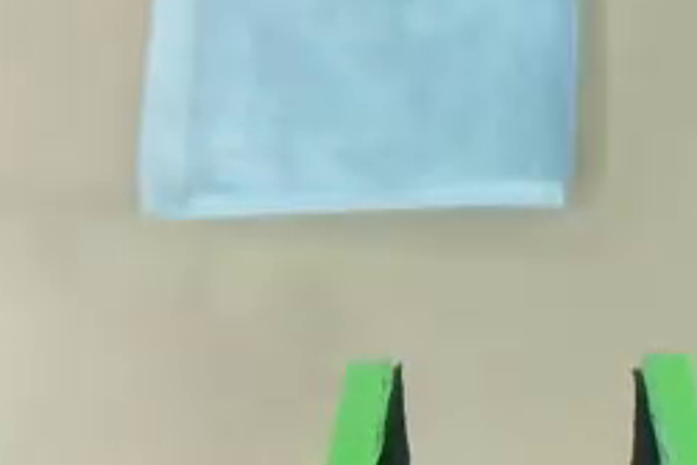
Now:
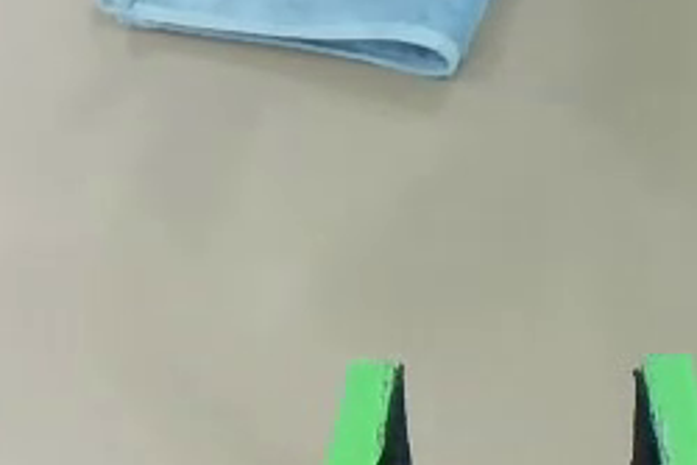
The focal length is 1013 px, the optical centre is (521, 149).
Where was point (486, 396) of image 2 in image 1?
[578, 352]
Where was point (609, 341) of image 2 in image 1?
[694, 293]
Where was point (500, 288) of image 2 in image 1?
[587, 243]
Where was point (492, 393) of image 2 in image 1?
[584, 349]
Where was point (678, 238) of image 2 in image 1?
out of view
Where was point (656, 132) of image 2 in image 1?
out of view
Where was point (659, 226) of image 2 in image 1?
out of view
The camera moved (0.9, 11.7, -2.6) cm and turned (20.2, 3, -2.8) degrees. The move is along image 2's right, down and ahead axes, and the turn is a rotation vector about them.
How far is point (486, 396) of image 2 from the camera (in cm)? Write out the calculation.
Same point in image 1: (578, 352)
Lens distortion: small
Without the rotation = (578, 352) rotated by (-20.2, -3, 2.8) degrees = (508, 772)
Shift in y = 772 - 396 = 376 px
Pixels from centre = 772 - 149 = 623 px
Depth = (focal length * move down - pixels from centre * move ahead) / shift = (1013 * 11.7 - 623 * (-2.6)) / 376 = (11852.1 - (-1619.8)) / 376 = 13471.9 / 376 = 35.8 cm
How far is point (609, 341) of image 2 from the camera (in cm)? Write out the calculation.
Same point in image 1: (694, 293)
Lens distortion: small
Without the rotation = (694, 293) rotated by (-20.2, -3, 2.8) degrees = (640, 700)
Shift in y = 700 - 341 = 359 px
Pixels from centre = 700 - 149 = 551 px
Depth = (focal length * move down - pixels from centre * move ahead) / shift = (1013 * 11.7 - 551 * (-2.6)) / 359 = (11852.1 - (-1432.6)) / 359 = 13284.7 / 359 = 37.0 cm
